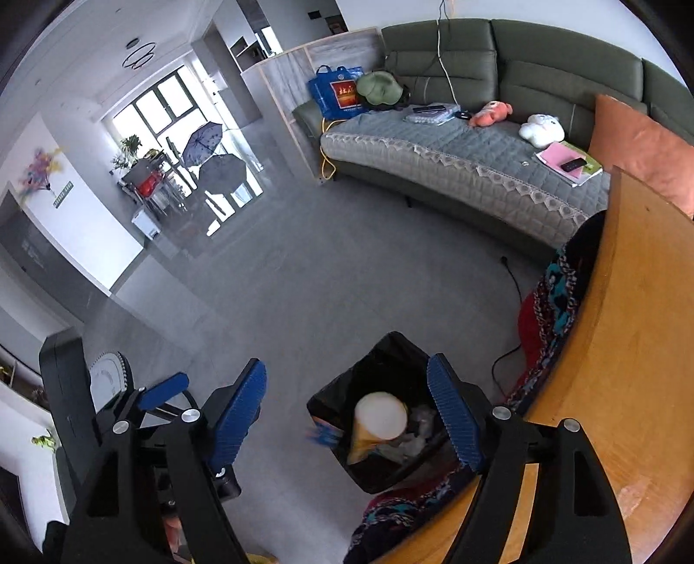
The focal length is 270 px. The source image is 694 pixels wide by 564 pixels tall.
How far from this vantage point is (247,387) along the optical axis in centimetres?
9.2

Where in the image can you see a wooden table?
(629, 347)

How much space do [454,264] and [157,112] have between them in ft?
17.691

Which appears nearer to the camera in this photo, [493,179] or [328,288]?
[493,179]

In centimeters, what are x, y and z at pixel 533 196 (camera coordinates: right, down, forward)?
(53.9, -27.9, 59.7)

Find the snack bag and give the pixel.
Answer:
(378, 427)

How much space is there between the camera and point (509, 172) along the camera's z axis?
656 mm

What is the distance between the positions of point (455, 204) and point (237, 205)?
71.78 inches

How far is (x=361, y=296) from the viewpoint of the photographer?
3.619ft

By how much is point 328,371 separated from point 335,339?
0.133 meters

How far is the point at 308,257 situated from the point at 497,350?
97.2 cm

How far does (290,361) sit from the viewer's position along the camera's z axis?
1028mm

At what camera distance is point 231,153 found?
324.0 centimetres

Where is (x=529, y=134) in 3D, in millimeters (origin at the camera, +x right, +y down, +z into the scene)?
(681, -593, 690)

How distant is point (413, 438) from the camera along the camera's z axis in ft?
2.263

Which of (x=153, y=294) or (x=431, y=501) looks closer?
(x=431, y=501)

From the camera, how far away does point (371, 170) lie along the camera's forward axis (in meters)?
1.179

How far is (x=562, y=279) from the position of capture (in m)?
0.441

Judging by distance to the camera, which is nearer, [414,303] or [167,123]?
[414,303]
